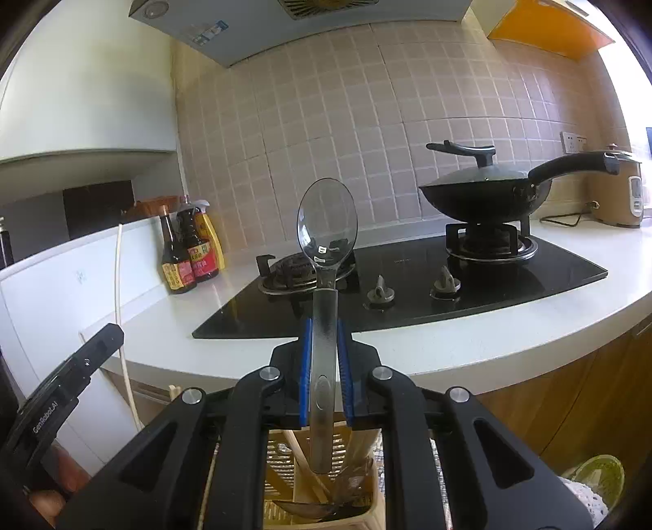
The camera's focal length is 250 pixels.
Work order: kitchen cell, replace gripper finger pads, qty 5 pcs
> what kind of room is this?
A kitchen
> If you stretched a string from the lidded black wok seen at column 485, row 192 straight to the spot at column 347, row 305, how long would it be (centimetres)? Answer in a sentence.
I get 29.8 cm.
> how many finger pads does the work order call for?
It calls for 5 pcs.
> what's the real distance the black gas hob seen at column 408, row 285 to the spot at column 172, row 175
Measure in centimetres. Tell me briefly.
Roughly 93.8 cm in a straight line.
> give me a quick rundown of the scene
A gripper is holding a see-through spoon upright in front of a curved white kitchen counter. A lidded black wok sits on the gas hob, with sauce bottles off to the left and a tiled wall behind. Below the gripper there's a basket of utensils.
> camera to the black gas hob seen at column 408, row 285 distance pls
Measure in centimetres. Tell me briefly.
About 39.9 cm.
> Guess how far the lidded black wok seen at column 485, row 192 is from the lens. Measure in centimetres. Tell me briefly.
Roughly 34.2 cm from the viewpoint.
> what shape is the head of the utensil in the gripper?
It's a rounded oval.
